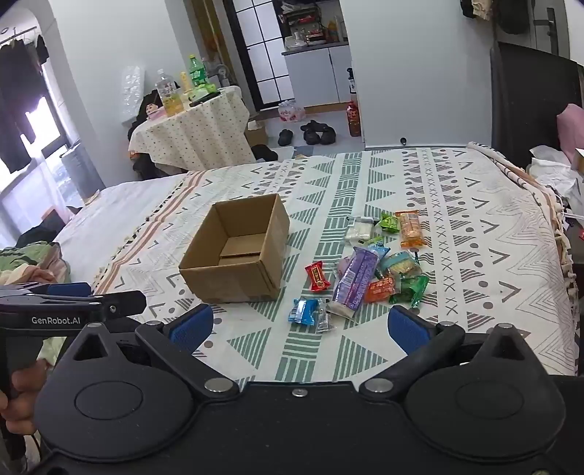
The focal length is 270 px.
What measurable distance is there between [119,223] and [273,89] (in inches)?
114.20

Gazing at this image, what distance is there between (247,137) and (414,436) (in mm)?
2386

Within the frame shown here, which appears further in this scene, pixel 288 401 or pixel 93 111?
pixel 93 111

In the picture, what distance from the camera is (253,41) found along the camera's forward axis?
266.3 centimetres

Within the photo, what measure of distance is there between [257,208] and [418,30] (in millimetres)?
1463

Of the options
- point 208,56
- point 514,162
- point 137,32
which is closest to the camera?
point 514,162

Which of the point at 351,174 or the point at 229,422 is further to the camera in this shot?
the point at 351,174

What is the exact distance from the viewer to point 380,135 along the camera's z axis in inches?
64.91

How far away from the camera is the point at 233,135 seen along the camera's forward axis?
3.735ft

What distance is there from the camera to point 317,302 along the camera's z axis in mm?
413

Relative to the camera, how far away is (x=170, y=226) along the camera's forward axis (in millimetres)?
744

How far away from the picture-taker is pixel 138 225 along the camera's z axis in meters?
0.806

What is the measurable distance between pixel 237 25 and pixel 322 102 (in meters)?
1.559

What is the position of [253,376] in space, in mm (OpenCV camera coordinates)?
(-67, 198, 357)

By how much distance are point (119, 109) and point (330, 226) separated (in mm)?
1871

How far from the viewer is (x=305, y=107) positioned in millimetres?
2697

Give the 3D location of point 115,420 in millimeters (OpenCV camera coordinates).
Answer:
(-37, 36, 36)

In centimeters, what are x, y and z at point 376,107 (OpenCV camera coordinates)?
(48.9, -83.8, 153.2)

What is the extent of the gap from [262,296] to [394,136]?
1.565 meters

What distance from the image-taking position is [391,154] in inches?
29.31

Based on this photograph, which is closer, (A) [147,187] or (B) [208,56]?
(A) [147,187]

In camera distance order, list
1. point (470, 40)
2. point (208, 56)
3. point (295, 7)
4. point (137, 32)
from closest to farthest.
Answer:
point (470, 40) → point (137, 32) → point (295, 7) → point (208, 56)

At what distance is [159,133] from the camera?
98.4 cm
